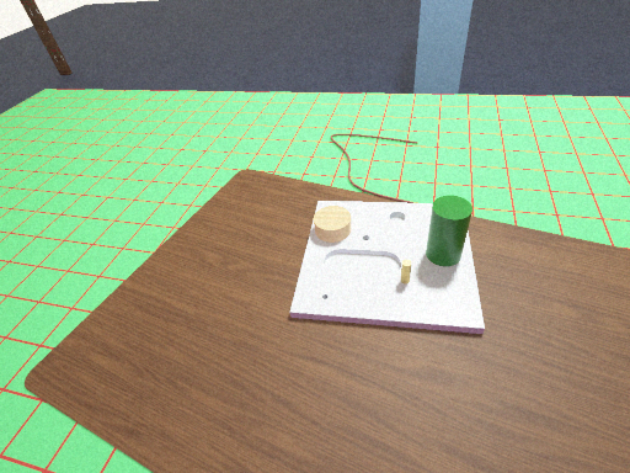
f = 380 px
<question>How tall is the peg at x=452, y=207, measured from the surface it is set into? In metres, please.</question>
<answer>0.07</answer>
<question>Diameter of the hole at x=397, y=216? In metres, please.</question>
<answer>0.02</answer>
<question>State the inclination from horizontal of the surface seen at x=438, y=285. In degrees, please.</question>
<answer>0</answer>
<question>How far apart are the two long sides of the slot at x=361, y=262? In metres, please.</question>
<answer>0.04</answer>
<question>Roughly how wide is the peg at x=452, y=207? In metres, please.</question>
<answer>0.04</answer>
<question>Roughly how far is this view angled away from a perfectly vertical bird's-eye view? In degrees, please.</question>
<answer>47</answer>
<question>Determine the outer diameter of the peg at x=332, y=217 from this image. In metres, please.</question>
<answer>0.05</answer>
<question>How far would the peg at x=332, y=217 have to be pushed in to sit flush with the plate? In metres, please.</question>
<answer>0.02</answer>
